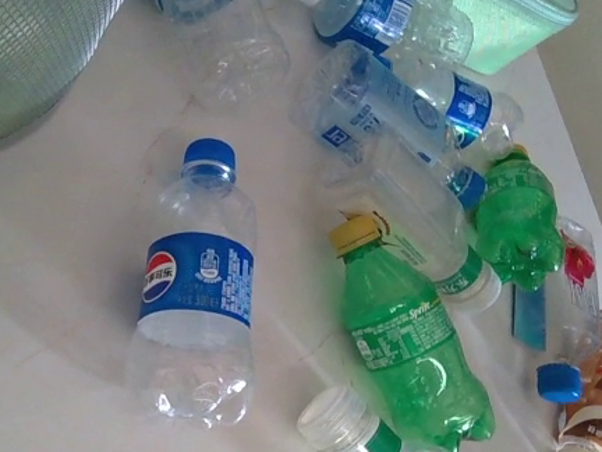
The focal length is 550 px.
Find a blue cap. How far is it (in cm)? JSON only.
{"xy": [559, 380], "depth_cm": 42.8}
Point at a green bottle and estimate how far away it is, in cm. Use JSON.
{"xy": [395, 314], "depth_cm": 32.9}
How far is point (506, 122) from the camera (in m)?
0.451
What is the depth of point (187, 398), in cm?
25.5
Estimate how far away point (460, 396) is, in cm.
33.4
